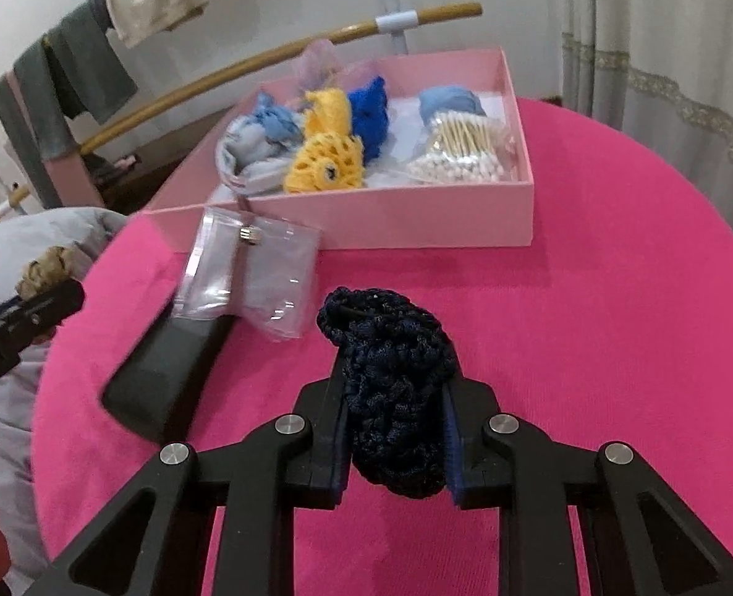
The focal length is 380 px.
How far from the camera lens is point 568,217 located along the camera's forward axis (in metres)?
0.219

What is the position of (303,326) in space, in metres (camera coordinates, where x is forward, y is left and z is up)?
(0.211, 0.035, -0.016)

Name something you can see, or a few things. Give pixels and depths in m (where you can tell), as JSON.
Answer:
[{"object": "black flat case", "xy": [168, 371], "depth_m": 0.186}, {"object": "clear plastic pouch", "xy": [254, 271]}]

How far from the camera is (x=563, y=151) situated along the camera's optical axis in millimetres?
262

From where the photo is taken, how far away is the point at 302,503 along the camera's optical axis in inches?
2.75

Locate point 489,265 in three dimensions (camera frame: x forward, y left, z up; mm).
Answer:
(214, -71, 18)

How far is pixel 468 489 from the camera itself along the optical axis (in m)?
0.065

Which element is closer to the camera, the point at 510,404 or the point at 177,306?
the point at 510,404

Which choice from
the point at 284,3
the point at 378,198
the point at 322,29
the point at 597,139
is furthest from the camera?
the point at 322,29

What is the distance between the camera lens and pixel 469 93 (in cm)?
27.8

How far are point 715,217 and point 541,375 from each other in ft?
0.616

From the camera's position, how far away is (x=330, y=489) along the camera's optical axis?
0.068 metres

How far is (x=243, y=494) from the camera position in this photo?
0.198 ft

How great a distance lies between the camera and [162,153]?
128.9 centimetres

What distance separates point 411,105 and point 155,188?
129.4cm

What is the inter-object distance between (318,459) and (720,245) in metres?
0.267

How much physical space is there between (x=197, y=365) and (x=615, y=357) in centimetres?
21.5
